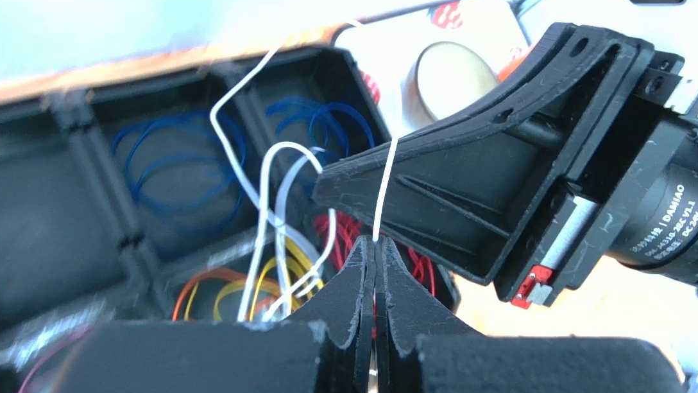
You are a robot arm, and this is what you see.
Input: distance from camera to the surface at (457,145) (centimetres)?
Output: 15.1 cm
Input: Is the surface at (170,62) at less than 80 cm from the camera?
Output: yes
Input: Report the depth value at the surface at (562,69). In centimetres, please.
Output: 13.3 cm
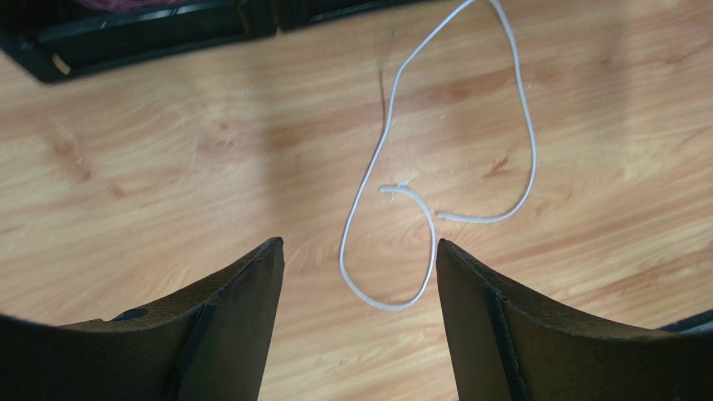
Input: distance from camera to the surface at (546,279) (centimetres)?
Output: 30.8 cm
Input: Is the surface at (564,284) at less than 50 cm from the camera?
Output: yes
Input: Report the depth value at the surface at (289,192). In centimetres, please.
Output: 24.6 cm
